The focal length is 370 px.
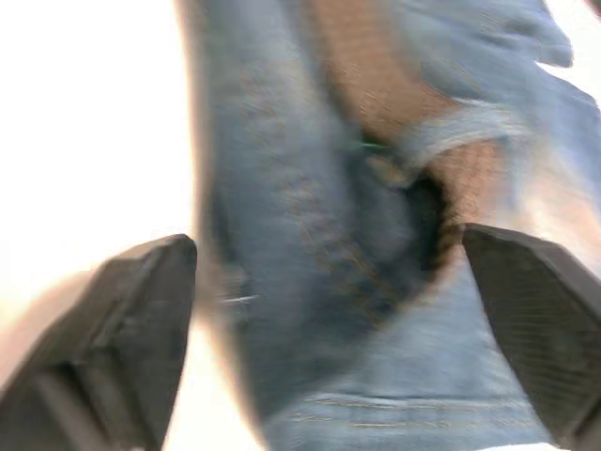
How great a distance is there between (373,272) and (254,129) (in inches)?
2.85

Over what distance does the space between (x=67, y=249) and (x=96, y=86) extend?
5.6 cm

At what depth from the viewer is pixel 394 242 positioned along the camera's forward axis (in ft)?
0.375

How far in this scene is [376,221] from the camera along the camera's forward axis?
116mm

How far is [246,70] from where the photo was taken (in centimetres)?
15.1

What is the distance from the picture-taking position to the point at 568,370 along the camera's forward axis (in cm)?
6.0

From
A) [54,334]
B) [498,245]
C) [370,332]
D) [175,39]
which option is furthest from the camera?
[175,39]

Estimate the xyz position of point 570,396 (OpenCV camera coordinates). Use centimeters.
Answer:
(4.5, 2.9, 6.0)

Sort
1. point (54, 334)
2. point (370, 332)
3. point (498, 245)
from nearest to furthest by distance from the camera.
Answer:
point (54, 334) < point (498, 245) < point (370, 332)

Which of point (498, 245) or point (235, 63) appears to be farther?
point (235, 63)

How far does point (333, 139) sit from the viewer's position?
0.124m

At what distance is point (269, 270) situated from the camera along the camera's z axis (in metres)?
0.119

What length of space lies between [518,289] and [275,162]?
0.295 feet

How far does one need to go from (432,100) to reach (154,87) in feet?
0.338

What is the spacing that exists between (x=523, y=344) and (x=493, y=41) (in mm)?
256

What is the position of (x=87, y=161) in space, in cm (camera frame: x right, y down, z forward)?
(-6.5, -1.8, 11.1)

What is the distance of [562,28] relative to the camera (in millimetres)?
336

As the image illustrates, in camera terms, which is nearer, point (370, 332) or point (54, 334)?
point (54, 334)

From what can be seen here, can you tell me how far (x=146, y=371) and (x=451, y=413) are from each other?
93 millimetres

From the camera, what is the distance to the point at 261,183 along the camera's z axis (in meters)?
0.134

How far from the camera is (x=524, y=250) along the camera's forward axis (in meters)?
0.071

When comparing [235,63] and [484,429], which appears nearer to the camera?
[484,429]

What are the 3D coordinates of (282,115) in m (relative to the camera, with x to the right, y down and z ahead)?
(-0.007, -0.040, 0.138)
